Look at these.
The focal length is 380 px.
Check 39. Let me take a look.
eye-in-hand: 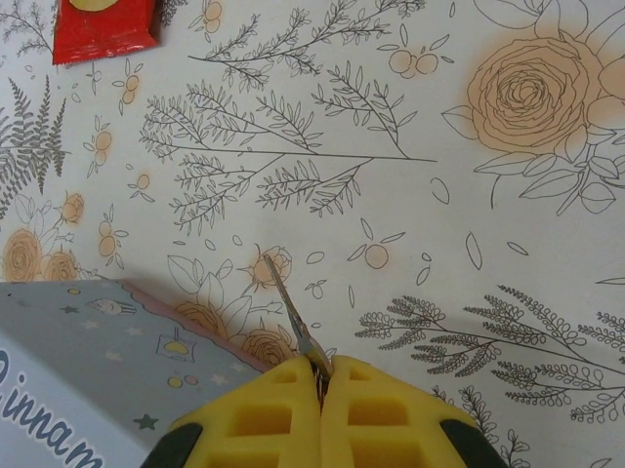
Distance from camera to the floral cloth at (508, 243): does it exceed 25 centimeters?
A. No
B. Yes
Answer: A. No
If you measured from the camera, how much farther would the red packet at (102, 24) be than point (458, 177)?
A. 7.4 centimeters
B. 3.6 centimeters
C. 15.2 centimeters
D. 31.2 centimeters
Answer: A. 7.4 centimeters
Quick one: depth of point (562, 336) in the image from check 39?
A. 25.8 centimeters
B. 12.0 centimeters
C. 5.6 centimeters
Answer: B. 12.0 centimeters
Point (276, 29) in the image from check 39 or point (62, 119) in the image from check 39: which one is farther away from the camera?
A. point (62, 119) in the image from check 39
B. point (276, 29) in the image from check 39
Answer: A. point (62, 119) in the image from check 39
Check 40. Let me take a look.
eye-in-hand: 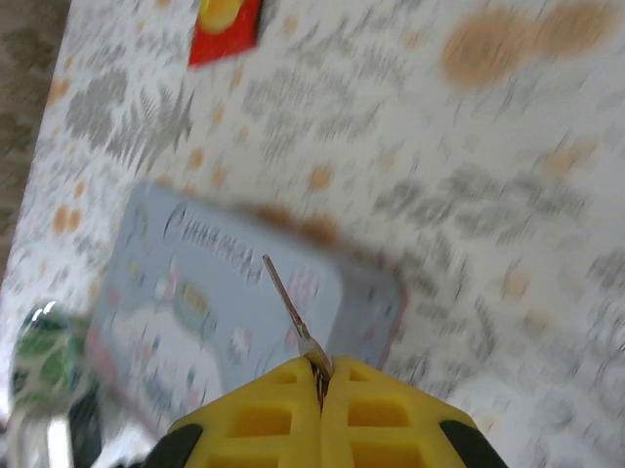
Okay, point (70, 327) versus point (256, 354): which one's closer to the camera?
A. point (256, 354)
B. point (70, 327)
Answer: A. point (256, 354)
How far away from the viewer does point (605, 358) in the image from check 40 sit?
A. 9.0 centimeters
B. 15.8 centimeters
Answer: B. 15.8 centimeters
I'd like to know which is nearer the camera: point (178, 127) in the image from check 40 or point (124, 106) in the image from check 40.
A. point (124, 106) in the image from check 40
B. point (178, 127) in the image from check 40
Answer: B. point (178, 127) in the image from check 40
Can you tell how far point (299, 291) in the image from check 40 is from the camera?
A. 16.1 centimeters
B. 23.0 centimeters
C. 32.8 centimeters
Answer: A. 16.1 centimeters
